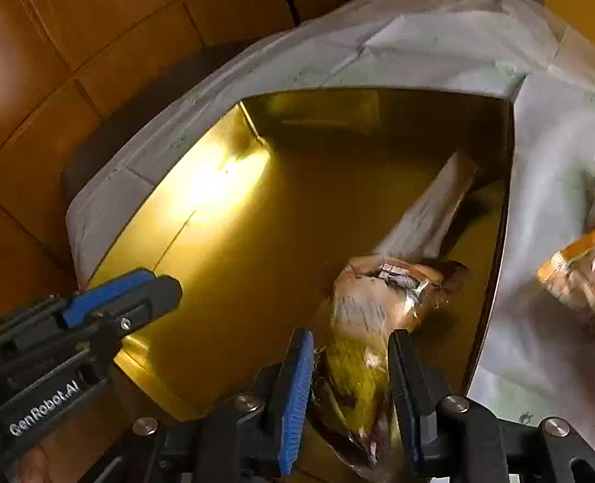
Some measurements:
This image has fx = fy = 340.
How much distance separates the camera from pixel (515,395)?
Looks like 0.139 m.
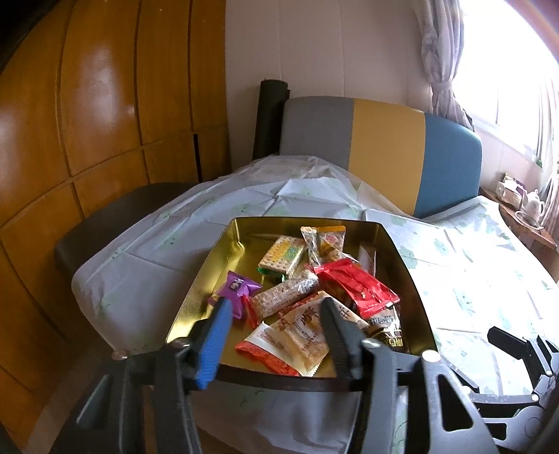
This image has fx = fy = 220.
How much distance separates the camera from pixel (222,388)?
Looks like 0.189 m.
